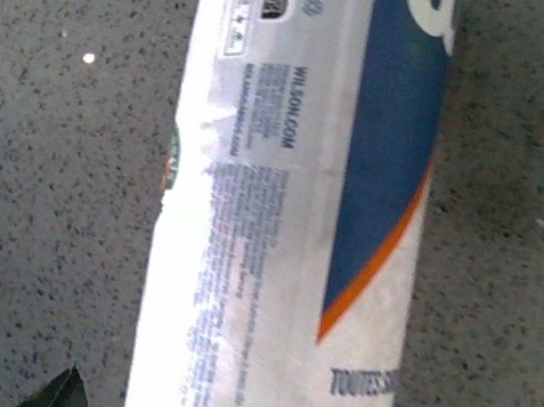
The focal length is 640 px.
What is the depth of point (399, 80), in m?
0.154
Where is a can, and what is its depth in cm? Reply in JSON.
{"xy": [283, 265], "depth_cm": 14.9}
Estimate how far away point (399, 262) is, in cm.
15.9
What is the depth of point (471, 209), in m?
0.205
